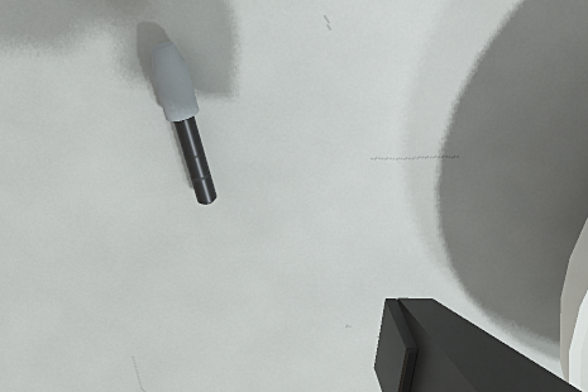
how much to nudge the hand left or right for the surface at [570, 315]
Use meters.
Just about 0.109 meters right.
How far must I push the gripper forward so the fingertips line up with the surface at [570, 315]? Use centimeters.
That'd be 3.3 centimeters.
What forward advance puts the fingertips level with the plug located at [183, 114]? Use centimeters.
It's 7.4 centimeters.
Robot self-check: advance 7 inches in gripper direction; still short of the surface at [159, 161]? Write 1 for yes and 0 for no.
0
